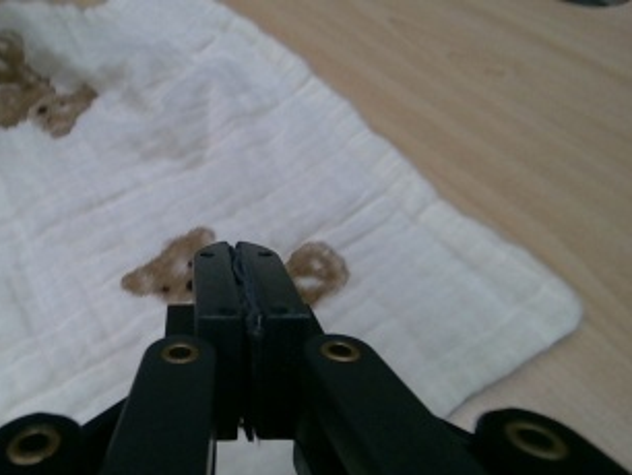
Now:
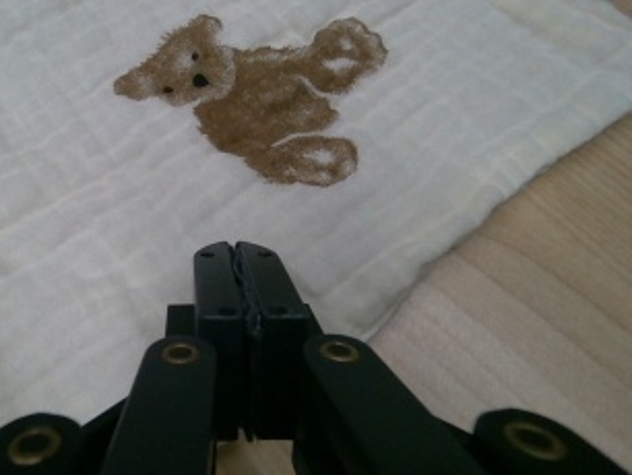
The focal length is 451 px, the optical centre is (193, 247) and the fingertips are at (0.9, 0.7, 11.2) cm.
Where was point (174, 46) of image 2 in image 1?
[174, 252]
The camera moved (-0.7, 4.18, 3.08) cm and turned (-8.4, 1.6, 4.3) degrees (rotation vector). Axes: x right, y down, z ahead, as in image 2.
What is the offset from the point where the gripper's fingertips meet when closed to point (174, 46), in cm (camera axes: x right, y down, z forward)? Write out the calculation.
In image 1: (174, 252)
Lens distortion: small
Corrected for the turn = (174, 252) rotated by (8.4, -1.6, -4.3) degrees = (159, 187)
Disparity in y = 187 - 46 = 141 px
Pixels from centre = 187 - 247 = -60 px
Depth = (focal length × move down - pixels from centre × move ahead) / disparity = (451 × 4.18 - (-60) × 3.08) / 141 = (1885.18 - (-184.8)) / 141 = 2069.98 / 141 = 14.7 cm
Right of the camera = (x - centre x) × depth / focal length = (174 - 193) × 14.7 / 451 = -0.6 cm
Down from the camera = (y - centre y) × depth / focal length = (46 - 247) × 14.7 / 451 = -6.6 cm
Offset = (right, down, depth) - fingertips = (-0.6, -6.6, 14.7) - (0.9, 0.7, 11.2) = (-1.5, -7.3, 3.5) cm
Between the fingers? no
